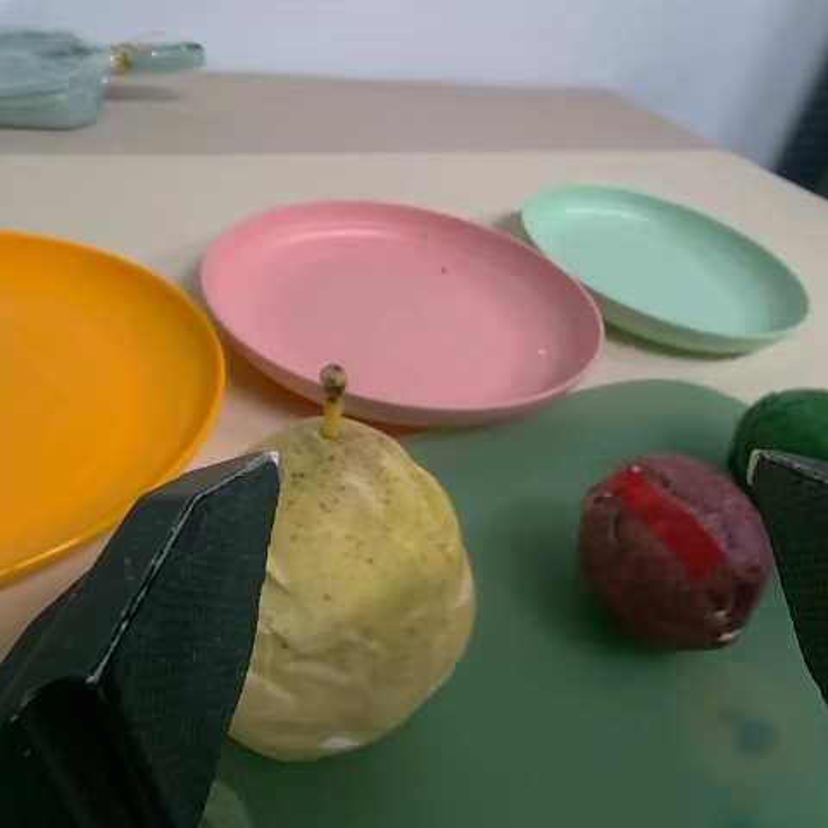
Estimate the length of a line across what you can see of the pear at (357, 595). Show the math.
True size ≈ 7.0 cm
Opposite edges: (346, 750), (370, 427)
Size in the image = √((370 − 346)² + (750 − 427)²) = 324 px
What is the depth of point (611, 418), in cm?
31.2
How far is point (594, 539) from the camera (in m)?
0.207
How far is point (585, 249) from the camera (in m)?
0.449
